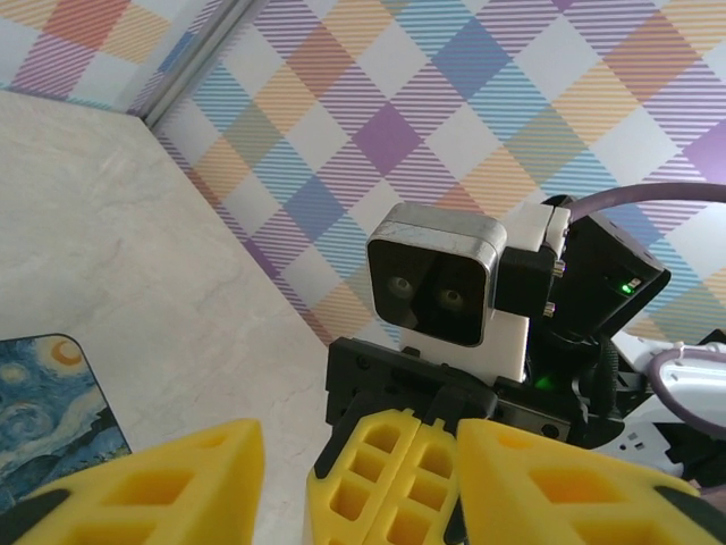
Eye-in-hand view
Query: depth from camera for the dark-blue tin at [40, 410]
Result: Depth: 27.5cm.
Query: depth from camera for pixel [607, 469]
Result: Depth: 6.8cm.
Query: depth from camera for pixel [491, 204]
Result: Depth: 72.7cm.
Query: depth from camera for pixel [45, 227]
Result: Depth: 47.0cm.
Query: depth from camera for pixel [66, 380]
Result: Depth: 30.0cm.
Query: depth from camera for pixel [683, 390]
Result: Depth: 30.8cm.
